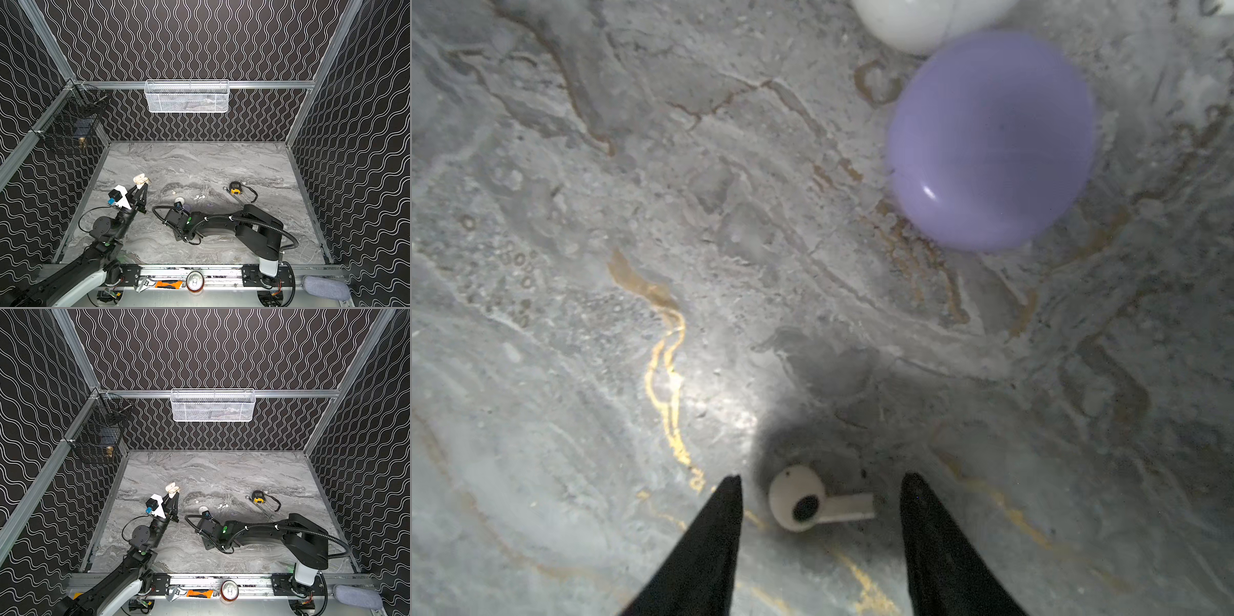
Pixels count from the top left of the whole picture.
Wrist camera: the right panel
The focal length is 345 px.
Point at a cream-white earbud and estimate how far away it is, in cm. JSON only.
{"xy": [804, 504], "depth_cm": 10.0}
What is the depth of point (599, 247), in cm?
10.9
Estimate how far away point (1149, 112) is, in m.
0.095
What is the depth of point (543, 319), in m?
0.111
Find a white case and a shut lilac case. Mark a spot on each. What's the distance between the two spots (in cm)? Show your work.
White case: pixel (923, 21), depth ≈ 8.2 cm
Shut lilac case: pixel (992, 144), depth ≈ 7.9 cm
Difference across the image ≈ 3.3 cm
Depth difference = 8.2 - 7.9 = 0.3 cm
Straight-line distance = sqrt(difference across the image^2 + depth difference^2) = sqrt(3.3^2 + 0.3^2) = 3.3 cm
